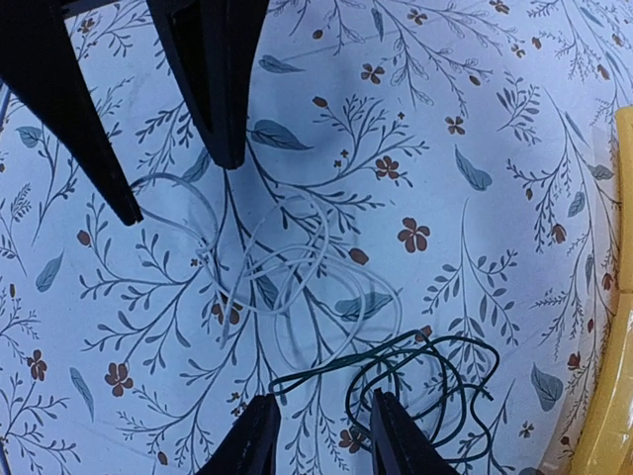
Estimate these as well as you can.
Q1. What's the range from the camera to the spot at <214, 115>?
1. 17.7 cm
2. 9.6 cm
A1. 2

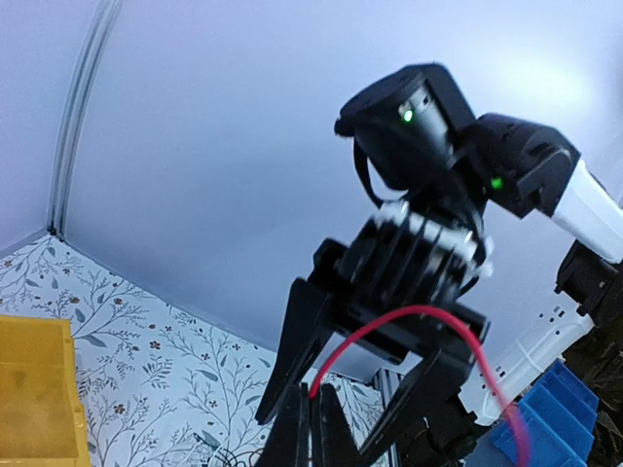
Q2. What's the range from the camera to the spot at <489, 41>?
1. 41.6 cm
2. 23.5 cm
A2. 1

